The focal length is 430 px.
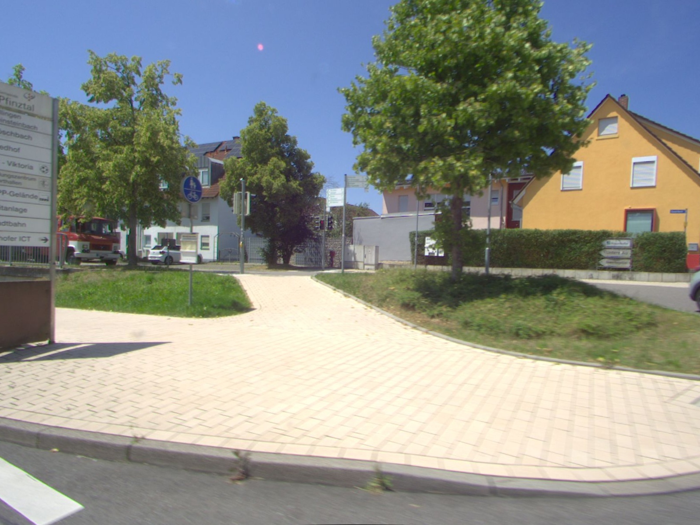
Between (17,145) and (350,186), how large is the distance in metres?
10.1

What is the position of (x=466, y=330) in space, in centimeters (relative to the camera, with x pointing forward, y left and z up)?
(766, -208, -118)

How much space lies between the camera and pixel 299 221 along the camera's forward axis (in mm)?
29009

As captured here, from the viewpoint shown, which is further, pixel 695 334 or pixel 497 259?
pixel 497 259

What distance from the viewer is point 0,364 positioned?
226 inches

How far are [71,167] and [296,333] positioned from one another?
16195mm

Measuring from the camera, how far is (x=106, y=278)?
49.3ft

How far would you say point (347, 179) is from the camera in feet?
49.4

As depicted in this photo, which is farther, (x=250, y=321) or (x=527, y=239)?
(x=527, y=239)

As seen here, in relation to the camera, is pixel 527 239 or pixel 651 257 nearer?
pixel 651 257

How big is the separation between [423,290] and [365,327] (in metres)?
2.61

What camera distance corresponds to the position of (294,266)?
2746cm

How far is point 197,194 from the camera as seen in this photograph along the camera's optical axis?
1023 cm

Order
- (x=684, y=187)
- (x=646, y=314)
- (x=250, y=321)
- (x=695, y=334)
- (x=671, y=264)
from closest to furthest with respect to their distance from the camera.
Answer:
(x=695, y=334), (x=646, y=314), (x=250, y=321), (x=671, y=264), (x=684, y=187)

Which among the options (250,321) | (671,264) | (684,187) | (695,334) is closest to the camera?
(695,334)

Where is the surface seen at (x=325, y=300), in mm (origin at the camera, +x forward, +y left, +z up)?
(11105, 631, -954)

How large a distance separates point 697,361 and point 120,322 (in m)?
9.55

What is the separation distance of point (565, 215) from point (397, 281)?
60.6 feet

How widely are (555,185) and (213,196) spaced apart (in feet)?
86.8

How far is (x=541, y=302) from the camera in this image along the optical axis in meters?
8.11

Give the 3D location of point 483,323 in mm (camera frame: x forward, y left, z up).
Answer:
(7426, -2314, -1024)

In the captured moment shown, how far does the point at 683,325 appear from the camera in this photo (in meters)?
7.29

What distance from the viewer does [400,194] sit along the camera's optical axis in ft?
115
